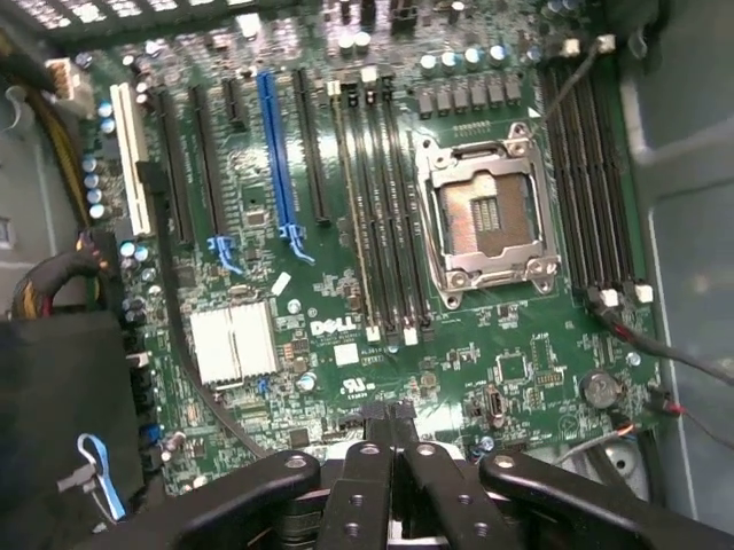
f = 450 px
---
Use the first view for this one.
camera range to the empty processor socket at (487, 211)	0.267 metres
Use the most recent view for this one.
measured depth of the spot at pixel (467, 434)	0.270 metres
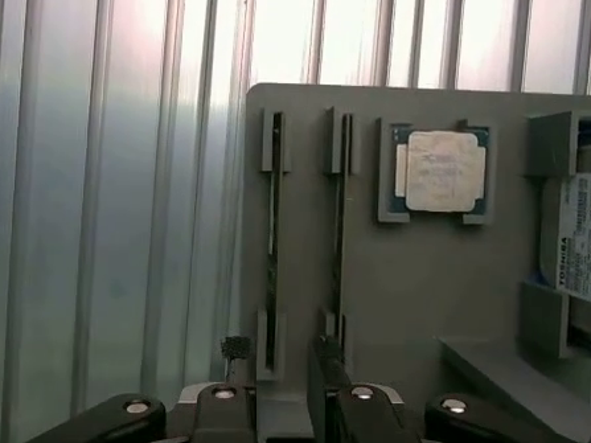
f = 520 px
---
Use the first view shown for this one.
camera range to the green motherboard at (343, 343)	0.269 metres
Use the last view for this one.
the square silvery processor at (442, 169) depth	0.288 metres
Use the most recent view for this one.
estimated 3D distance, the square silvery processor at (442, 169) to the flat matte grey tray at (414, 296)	0.074 metres
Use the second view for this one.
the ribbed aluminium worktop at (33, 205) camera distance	0.284 metres
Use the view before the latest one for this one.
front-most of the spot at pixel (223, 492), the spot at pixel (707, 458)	the spot at pixel (223, 492)
